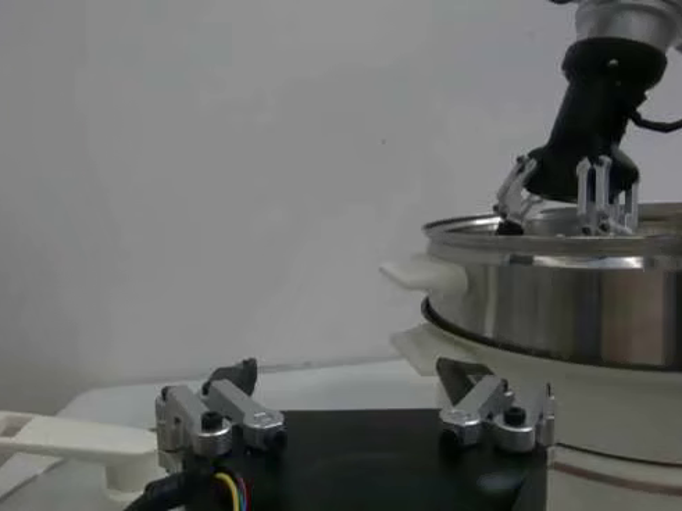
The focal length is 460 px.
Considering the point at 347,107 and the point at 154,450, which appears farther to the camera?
the point at 347,107

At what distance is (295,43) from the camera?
61.3 cm

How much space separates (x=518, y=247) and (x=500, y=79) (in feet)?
1.504

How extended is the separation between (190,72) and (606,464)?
61.3 centimetres

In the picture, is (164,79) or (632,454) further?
(164,79)

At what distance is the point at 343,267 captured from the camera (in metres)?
0.671

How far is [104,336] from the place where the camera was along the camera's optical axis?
0.652m

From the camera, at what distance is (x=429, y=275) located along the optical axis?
320 millimetres

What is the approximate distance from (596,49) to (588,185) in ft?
0.337

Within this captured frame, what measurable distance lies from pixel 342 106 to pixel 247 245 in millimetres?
235

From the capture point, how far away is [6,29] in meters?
0.575

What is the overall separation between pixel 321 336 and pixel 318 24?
0.437 metres

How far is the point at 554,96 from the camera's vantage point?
0.661 meters

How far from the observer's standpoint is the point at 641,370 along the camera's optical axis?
24.8cm

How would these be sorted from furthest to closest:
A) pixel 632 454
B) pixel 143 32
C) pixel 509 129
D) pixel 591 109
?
pixel 509 129, pixel 143 32, pixel 591 109, pixel 632 454

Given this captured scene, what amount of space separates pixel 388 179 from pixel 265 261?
211 millimetres

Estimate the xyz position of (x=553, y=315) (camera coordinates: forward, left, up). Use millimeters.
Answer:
(270, -124, -35)

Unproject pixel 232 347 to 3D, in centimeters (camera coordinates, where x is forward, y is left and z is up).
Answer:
(67.4, 16.2, -13.7)

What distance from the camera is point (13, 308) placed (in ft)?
2.075

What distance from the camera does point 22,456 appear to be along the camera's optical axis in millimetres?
474

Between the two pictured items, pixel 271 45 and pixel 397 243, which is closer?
pixel 271 45

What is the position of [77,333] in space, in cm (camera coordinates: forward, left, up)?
(64.8, 38.6, -11.4)

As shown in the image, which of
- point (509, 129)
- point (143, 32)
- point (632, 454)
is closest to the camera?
point (632, 454)
